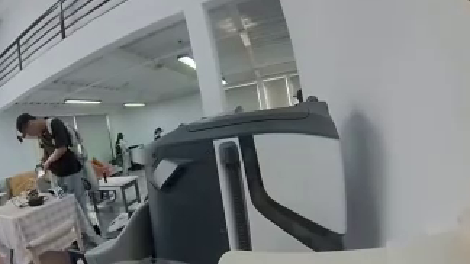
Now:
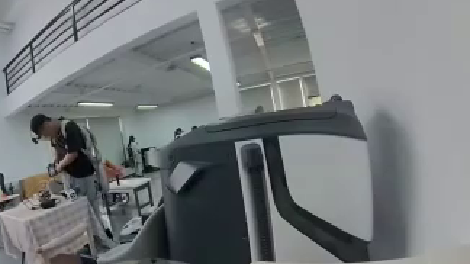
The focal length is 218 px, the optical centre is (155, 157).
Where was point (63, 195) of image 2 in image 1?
[50, 192]
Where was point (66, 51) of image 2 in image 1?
[53, 48]
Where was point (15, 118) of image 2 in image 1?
[1, 116]
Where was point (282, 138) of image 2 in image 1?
[257, 137]
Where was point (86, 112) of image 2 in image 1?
[73, 110]
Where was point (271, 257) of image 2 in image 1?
[249, 249]
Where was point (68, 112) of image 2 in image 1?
[55, 109]
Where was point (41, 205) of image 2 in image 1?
[29, 203]
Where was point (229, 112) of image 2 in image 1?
[213, 111]
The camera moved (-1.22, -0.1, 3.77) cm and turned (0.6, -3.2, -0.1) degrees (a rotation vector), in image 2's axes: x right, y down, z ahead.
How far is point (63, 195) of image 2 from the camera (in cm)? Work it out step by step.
In image 1: (50, 192)
Lens distortion: too large to triangulate
Estimated depth ≈ 199.3 cm
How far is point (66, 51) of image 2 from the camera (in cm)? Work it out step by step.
In image 1: (53, 48)
Lens distortion: too large to triangulate
Estimated depth ≈ 336.3 cm
